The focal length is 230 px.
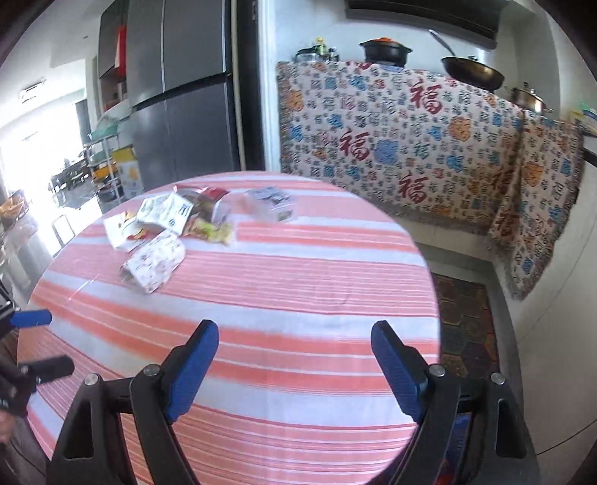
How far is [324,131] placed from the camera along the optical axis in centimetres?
81.7

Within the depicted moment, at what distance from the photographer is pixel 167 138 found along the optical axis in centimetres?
100.5

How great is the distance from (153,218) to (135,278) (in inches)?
3.44

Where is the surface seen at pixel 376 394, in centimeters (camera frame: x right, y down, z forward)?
(6.0, 11.3, 14.2)

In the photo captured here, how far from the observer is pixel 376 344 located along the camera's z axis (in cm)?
10.1

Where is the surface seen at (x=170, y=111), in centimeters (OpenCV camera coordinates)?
(-63.1, -67.1, 91.0)

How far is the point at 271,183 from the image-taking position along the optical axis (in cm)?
48.1

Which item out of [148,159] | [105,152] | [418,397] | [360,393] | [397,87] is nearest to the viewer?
[418,397]

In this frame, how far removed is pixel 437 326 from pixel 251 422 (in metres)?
0.188

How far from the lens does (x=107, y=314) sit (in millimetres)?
188

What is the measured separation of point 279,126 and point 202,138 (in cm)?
37.9

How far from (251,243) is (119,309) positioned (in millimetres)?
185

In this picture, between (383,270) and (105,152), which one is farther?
(105,152)

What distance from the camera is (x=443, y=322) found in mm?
697

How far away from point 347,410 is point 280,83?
0.976 meters

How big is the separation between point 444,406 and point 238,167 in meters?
1.067

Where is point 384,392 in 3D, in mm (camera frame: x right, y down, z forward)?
(67, 113, 142)

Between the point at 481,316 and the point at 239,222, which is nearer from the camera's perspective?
the point at 239,222

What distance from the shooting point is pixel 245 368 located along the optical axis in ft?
0.527

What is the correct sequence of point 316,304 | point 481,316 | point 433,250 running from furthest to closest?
point 433,250 > point 481,316 > point 316,304

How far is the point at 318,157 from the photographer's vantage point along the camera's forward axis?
887 mm

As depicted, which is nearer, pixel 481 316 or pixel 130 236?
pixel 130 236

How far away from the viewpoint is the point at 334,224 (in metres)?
0.343
